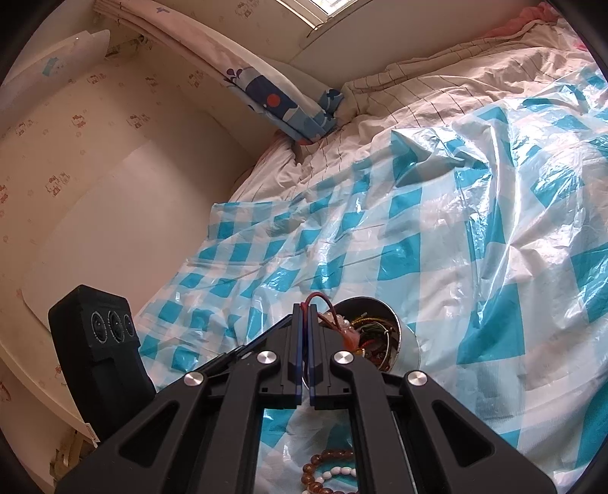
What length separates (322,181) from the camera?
0.58 m

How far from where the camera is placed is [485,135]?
232mm

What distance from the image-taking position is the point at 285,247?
51.5 cm

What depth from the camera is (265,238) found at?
59.3 centimetres

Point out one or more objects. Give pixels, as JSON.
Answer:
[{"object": "thin dark red cord", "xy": [328, 301]}, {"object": "orange bead", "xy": [352, 337]}]

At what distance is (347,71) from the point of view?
0.73m

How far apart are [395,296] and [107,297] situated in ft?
0.84

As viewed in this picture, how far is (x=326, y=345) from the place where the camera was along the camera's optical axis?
0.297ft

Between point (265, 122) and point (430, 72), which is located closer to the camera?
point (430, 72)

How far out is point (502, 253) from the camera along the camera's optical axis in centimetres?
15.0

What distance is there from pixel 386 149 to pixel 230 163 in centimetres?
94.6

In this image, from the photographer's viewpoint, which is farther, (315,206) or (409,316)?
(315,206)

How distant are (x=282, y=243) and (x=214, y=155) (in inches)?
33.16

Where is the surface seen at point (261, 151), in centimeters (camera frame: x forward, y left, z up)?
(118.9, 24.4, 57.0)

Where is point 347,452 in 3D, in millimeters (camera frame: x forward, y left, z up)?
(142, -36, -166)

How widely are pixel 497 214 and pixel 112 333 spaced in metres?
0.33

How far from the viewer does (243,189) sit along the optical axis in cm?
76.4
